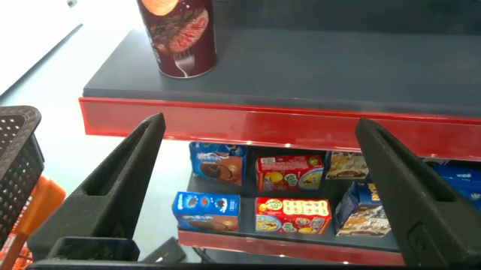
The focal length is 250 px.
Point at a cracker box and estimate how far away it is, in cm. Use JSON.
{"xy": [284, 214], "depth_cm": 48.4}
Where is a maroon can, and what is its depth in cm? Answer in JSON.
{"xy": [177, 19], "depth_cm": 20.5}
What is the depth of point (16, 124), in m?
0.307
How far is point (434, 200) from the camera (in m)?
0.077
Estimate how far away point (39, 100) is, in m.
1.713
